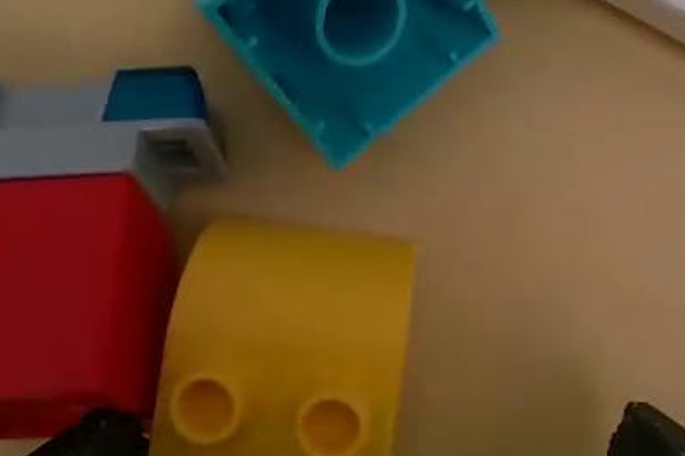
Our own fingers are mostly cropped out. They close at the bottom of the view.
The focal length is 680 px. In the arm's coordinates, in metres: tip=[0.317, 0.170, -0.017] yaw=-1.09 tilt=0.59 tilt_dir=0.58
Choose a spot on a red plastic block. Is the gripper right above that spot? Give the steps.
Red plastic block: pixel (19, 292)
Going straight down, the gripper lands at: (375, 439)
Gap right in the image: about -0.044 m
Gap up in the image: about 0.021 m
Image right, in the arm's axes = (cos(yaw), sin(yaw)) = (cos(-1.09), sin(-1.09)) = (0.462, -0.887)
Image up, in the arm's axes = (-sin(yaw), cos(yaw)) = (0.887, 0.462)
Move = gap right * image right + gap up * image up = -0.044 * (0.462, -0.887) + 0.021 * (0.887, 0.462) = (-0.002, 0.049) m
Goal = tip + move = (0.317, 0.170) + (-0.002, 0.049) = (0.315, 0.219) m
Length of the move = sqrt((-0.002)^2 + 0.049^2) = 0.049 m
Lined up (within 0.02 m)? 0.049 >= 0.02, so no
